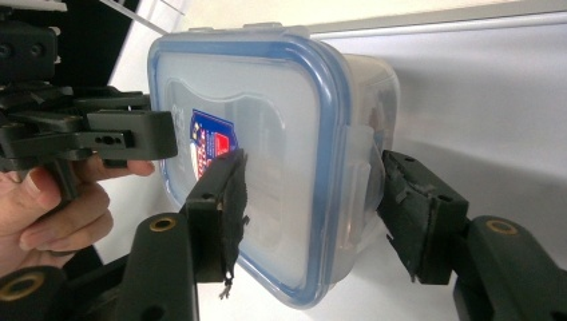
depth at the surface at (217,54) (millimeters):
95
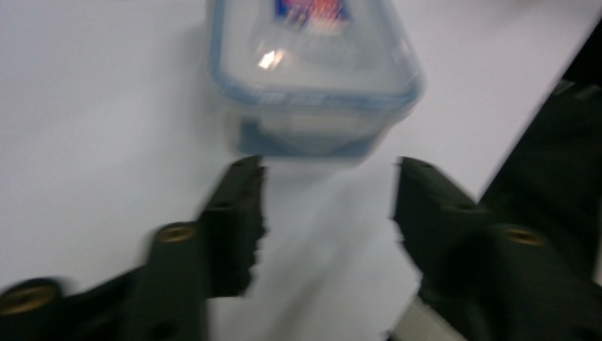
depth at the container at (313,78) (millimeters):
124
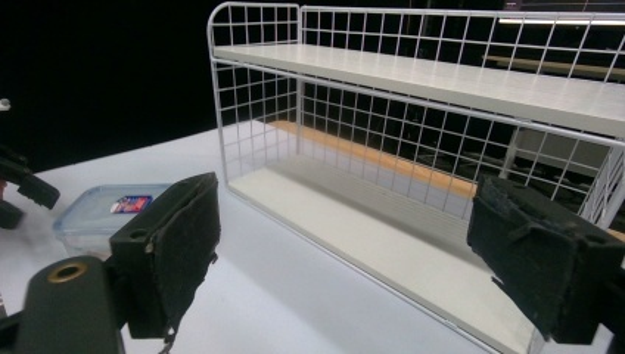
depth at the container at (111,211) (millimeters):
332
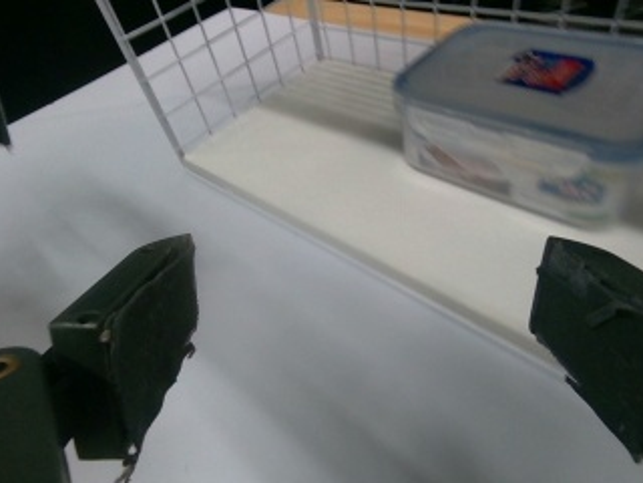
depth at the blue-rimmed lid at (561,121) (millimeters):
178
